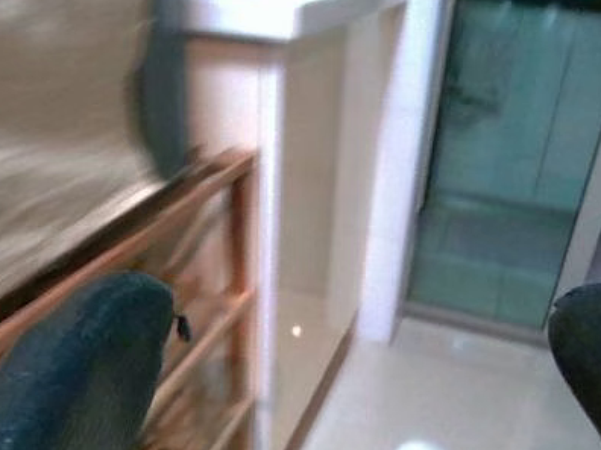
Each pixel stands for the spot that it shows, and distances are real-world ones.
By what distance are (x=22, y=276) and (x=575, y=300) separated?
0.40 metres

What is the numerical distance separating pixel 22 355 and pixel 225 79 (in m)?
0.63

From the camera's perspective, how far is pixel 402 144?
3.609 ft

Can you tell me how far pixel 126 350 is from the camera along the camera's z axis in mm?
82

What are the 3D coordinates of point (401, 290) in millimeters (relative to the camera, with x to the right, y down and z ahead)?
(208, 136, 1259)

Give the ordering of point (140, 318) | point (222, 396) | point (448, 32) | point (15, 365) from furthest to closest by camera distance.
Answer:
point (448, 32)
point (222, 396)
point (140, 318)
point (15, 365)

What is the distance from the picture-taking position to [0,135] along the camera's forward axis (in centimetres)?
37.3

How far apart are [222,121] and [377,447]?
0.67 meters

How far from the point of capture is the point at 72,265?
0.47 m

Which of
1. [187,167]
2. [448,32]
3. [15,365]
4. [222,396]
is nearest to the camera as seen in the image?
[15,365]

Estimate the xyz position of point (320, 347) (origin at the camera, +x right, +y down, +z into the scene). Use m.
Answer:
(0.034, 0.211, 1.040)

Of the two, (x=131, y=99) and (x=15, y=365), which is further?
(x=131, y=99)

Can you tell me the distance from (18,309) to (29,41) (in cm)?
17.9

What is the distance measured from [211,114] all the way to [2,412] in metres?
0.65

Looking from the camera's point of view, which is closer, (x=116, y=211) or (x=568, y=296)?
(x=568, y=296)

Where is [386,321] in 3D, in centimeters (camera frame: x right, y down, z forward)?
(17.6, 20.2, 125.4)

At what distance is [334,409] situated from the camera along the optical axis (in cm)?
114.3

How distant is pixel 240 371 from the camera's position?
0.82 metres

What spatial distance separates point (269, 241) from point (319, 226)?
0.16 m

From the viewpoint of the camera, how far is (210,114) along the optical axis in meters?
0.69

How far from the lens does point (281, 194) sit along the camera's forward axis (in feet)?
2.44

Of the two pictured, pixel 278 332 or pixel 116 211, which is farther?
pixel 278 332

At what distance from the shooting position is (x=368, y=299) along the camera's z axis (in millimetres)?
1243
